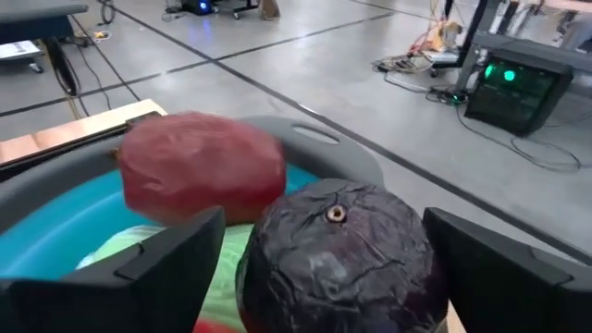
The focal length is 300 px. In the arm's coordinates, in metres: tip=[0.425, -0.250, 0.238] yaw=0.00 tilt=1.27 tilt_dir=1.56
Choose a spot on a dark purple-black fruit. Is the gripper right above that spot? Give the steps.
Dark purple-black fruit: pixel (338, 254)
Going straight down, the gripper lands at: (326, 220)
Gap right in the picture ≈ 0.000 m
Gap up in the picture ≈ -0.029 m
Picture right, in the arm's axes = (cos(yaw), sin(yaw)) = (cos(0.00), sin(0.00)) = (1.000, 0.000)
Picture up, in the arm's axes = (-sin(yaw), cos(yaw)) = (0.000, 1.000)
Move = gap right × picture right + gap up × picture up = 0.000 × (1.000, 0.000) + (-0.029) × (0.000, 1.000) = (0.000, -0.029) m
New position = tip + move = (0.425, -0.250) + (0.000, -0.029) = (0.425, -0.279) m
Length of the move = √(0.000² + (-0.029)²) = 0.029 m
Lined up (within 0.02 m)? 0.029 ≥ 0.02, so no
